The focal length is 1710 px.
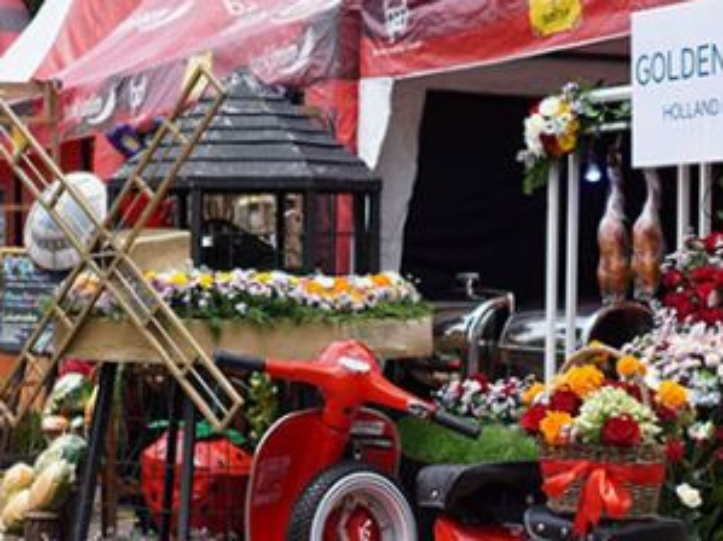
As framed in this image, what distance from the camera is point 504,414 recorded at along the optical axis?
6.69 metres

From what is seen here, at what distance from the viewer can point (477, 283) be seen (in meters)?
11.0

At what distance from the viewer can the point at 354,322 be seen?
23.2 feet

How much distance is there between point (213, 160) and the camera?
7583mm

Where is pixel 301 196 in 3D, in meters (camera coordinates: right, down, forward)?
(-0.29, -0.35, 8.11)

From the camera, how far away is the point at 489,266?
11608 millimetres

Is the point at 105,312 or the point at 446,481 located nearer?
the point at 446,481

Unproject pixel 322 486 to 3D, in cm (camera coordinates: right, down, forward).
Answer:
(-12, 66, 522)

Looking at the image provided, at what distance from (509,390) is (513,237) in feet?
16.1

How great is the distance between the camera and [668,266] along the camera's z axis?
619cm

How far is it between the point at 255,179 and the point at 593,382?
304 centimetres

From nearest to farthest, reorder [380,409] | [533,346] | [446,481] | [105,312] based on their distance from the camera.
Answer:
[446,481]
[380,409]
[105,312]
[533,346]

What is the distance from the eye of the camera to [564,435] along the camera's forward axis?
15.0ft

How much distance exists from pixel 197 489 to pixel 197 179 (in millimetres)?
1368

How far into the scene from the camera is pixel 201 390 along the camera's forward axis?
697cm

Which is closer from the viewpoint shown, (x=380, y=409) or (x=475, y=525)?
(x=475, y=525)

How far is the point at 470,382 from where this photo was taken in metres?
6.92

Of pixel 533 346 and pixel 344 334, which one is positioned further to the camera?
pixel 533 346

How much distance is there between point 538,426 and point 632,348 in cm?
138

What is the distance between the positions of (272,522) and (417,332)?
2.03m

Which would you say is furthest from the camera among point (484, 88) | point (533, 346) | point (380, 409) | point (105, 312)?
point (484, 88)

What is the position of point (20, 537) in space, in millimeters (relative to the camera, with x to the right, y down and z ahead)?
(-1685, 1321, 8486)

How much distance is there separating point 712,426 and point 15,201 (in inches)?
452
